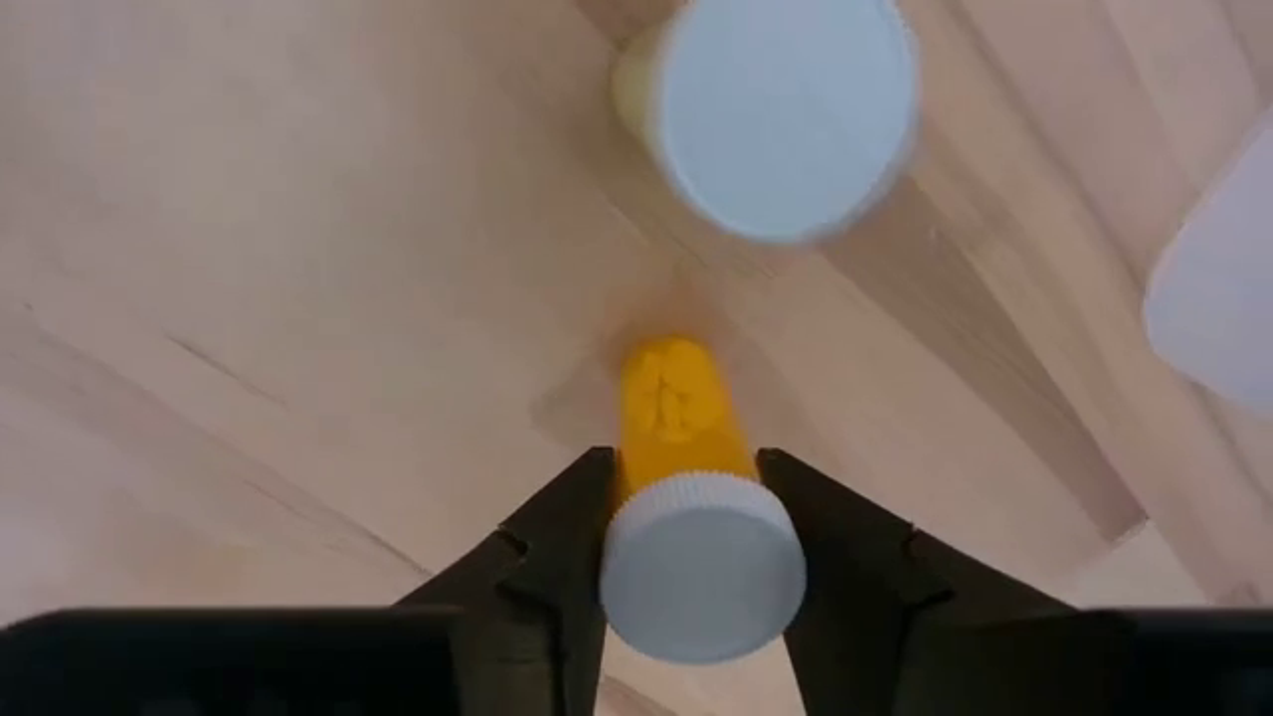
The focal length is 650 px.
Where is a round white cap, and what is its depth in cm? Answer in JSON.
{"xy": [705, 555], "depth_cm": 7.4}
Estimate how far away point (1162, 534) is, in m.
0.18
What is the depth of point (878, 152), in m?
0.07
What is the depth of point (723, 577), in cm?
7.5
